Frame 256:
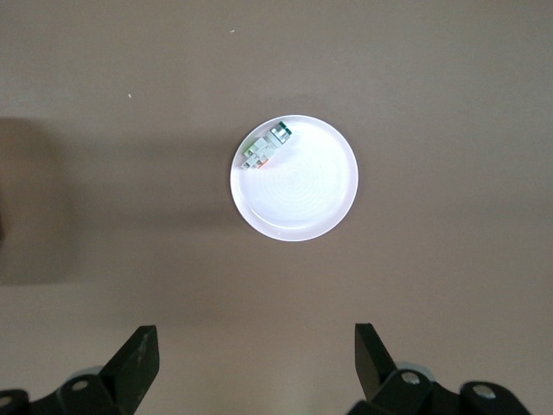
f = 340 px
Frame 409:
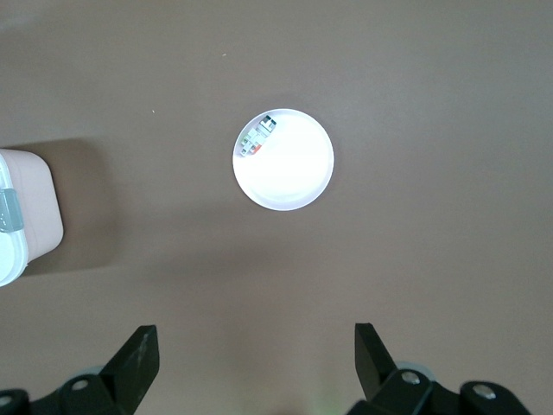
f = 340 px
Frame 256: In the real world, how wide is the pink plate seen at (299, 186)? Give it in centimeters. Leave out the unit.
18.5
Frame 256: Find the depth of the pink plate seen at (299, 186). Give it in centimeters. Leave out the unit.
49.7
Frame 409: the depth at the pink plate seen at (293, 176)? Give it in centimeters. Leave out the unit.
62.6
